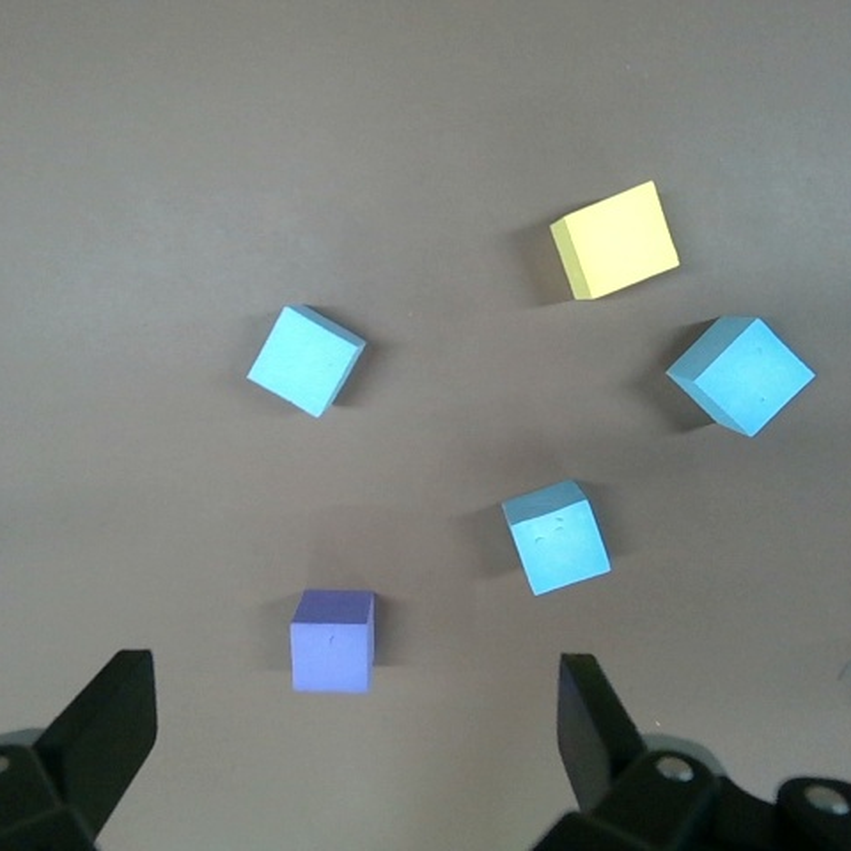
Query: Were this image turned on its side counterclockwise, would the purple cube at pixel <332, 624> be shown above or below the yellow cube at pixel <616, 243>?
(A) below
(B) above
Result: A
Query: Were the photo reflected across its horizontal midline, where would the light blue foam cube at pixel <554, 523> end up, left or right?
(A) right
(B) left
Result: A
Query: Placing cropped thumbnails of the light blue foam cube at pixel <554, 523> and the purple cube at pixel <332, 624> side by side in their original left-to-right order, which would be at the left end, the purple cube at pixel <332, 624> or the light blue foam cube at pixel <554, 523>?
(A) the light blue foam cube
(B) the purple cube
Result: B
